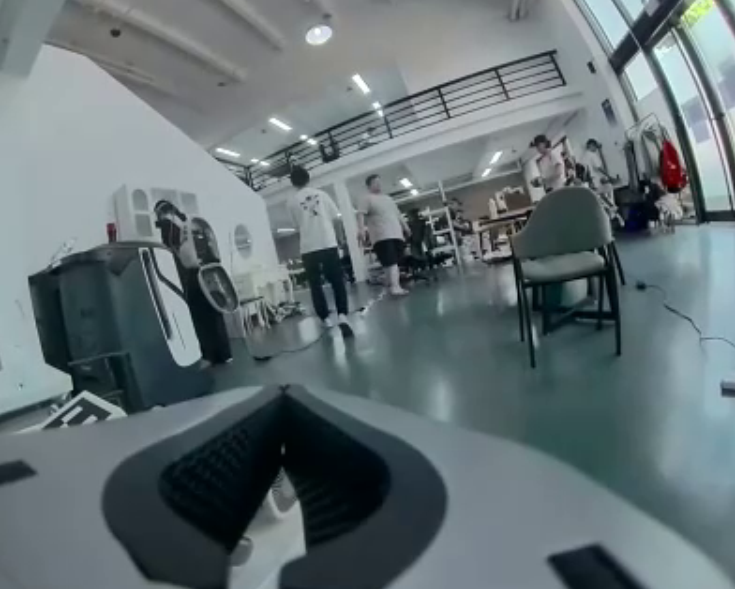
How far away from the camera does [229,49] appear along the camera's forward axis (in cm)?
450.9

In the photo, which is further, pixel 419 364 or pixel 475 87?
pixel 475 87

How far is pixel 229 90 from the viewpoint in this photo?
5.742 meters

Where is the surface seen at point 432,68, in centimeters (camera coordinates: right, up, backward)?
(166.0, 469.1, -504.2)

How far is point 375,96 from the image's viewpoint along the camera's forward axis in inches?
282.77

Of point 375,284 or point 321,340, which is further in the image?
point 375,284

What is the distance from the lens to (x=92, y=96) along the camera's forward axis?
161.7 centimetres

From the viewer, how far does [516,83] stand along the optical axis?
4.580 meters

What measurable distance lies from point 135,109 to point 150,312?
2.972 m

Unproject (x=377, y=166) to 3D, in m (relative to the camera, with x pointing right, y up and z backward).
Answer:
(0.298, 2.630, -5.560)

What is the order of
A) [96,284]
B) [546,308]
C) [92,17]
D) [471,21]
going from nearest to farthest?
[96,284]
[546,308]
[92,17]
[471,21]

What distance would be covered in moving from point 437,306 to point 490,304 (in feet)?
1.781

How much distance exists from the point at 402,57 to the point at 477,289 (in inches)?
213.94

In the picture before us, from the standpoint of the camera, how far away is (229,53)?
459.9cm

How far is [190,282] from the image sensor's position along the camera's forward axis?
1947 mm

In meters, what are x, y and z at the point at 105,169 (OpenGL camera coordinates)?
(-2.546, 1.192, -1.841)

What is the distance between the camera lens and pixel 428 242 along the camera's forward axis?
4404 millimetres

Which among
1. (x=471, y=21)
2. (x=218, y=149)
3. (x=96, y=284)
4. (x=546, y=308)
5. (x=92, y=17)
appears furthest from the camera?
(x=218, y=149)

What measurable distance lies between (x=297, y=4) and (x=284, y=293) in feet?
19.673

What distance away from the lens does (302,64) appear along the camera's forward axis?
539.7 cm

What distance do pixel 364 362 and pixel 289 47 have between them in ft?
24.318

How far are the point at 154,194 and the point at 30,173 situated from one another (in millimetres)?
1274

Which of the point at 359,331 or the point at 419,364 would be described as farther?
the point at 359,331
